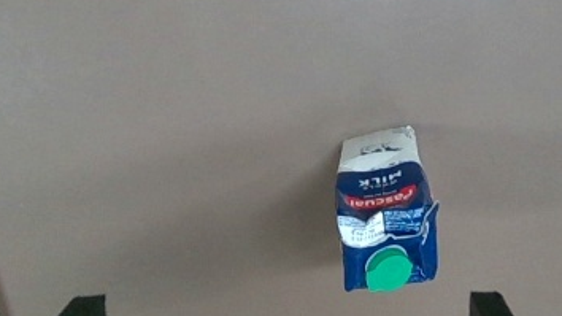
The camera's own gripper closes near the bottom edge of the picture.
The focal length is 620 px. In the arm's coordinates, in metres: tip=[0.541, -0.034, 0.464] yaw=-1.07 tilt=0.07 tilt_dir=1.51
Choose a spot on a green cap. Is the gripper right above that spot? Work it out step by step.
Green cap: pixel (391, 267)
Going straight down, the gripper lands at: (342, 103)
Error right in the image ~ 0.039 m
Error up in the image ~ -0.095 m
Image right, in the arm's axes = (cos(yaw), sin(yaw)) = (cos(-1.07), sin(-1.07)) = (0.480, -0.877)
Image up, in the arm's axes = (-sin(yaw), cos(yaw)) = (0.877, 0.480)
Move = error right * image right + error up * image up = 0.039 * (0.480, -0.877) + (-0.095) * (0.877, 0.480) = (-0.065, -0.080) m
Target = tip + move = (0.541, -0.034) + (-0.065, -0.080) = (0.476, -0.114) m
Distance to move = sqrt((-0.065)**2 + (-0.080)**2) = 0.103 m
Lined up (within 0.02 m)? 0.103 >= 0.02, so no
